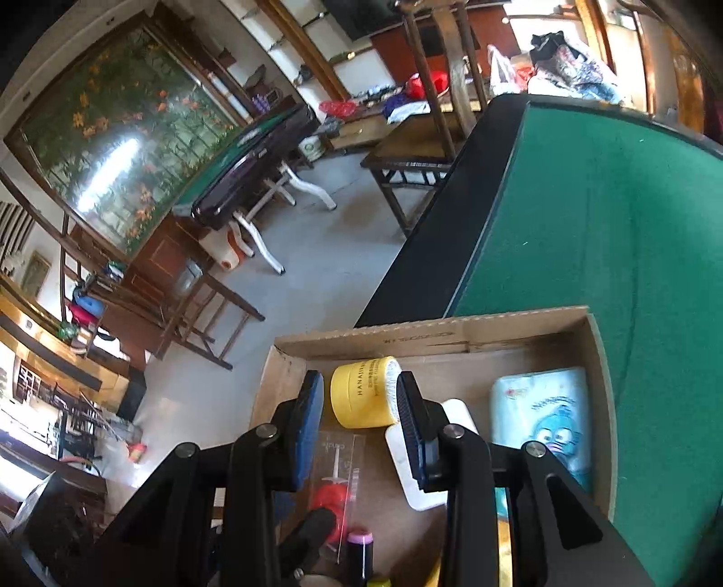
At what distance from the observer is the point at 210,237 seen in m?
1.996

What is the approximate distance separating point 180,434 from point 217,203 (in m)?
1.533

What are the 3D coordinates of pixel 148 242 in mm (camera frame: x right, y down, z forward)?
(-1899, -573, 1951)

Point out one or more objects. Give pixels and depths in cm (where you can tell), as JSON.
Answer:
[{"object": "yellow jar", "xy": [362, 398], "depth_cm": 14.3}, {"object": "green felt table", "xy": [610, 226]}, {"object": "box wall", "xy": [597, 407]}]

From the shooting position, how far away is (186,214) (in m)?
1.172

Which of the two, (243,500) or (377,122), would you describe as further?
(377,122)

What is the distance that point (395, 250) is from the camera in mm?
1367

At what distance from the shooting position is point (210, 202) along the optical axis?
109.6 cm

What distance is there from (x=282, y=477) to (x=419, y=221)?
0.251 meters

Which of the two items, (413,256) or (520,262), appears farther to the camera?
(413,256)

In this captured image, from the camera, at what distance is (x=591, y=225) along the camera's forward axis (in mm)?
166

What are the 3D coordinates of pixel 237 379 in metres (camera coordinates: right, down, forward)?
(-0.696, 0.424, 1.463)

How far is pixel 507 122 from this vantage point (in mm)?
280

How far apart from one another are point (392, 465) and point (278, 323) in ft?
4.779

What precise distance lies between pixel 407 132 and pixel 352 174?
3.691 feet

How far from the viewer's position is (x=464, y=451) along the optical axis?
66 millimetres

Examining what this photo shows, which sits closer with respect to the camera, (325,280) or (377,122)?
(325,280)

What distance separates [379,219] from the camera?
5.085 ft
